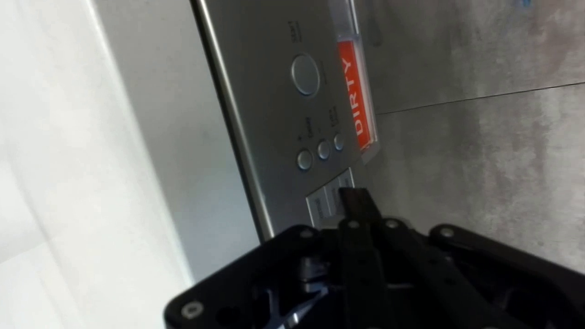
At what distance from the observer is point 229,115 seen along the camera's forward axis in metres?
0.14

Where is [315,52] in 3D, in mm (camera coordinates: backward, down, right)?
(-182, -61, 12)

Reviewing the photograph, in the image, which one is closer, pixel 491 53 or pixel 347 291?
pixel 347 291

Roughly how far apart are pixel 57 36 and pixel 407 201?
934 mm

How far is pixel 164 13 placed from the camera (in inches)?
4.67

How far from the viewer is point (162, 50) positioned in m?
0.12

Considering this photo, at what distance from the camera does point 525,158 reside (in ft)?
2.60

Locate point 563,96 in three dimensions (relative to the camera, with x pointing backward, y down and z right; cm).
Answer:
(-72.2, -14.6, 58.1)

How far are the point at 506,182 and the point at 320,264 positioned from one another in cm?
87.3

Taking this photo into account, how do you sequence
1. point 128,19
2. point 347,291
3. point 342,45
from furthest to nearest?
1. point 342,45
2. point 128,19
3. point 347,291

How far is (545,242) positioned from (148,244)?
98.9cm

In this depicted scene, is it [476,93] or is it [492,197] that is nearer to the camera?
[476,93]

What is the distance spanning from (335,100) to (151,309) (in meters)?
0.14

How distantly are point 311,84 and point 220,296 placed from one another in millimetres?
121

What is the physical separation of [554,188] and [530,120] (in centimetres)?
17.3

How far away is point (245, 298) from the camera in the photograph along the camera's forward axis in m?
0.09

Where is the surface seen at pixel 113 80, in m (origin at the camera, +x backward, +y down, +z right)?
(-0.105, -0.026, -0.056)

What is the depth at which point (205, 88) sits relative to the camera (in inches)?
5.18

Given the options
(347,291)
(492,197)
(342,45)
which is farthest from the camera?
(492,197)

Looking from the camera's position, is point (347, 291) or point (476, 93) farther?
point (476, 93)

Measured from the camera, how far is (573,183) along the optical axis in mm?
764

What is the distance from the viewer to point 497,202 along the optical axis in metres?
0.85

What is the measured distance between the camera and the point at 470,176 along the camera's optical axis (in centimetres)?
85.8
